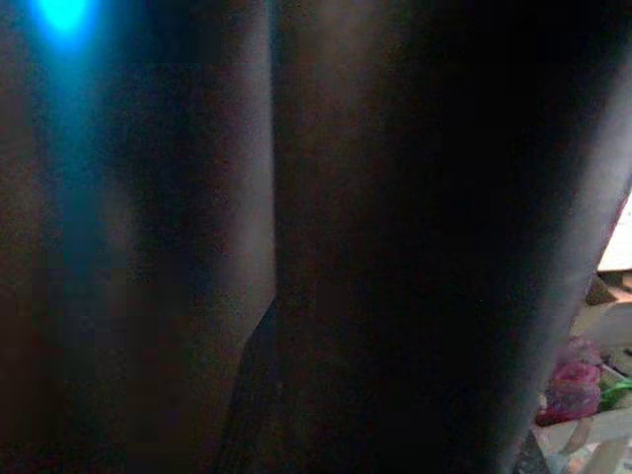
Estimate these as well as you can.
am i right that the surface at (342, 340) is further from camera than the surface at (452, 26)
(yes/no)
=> yes
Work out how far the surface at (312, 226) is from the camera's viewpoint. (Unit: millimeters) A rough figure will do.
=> 66 mm
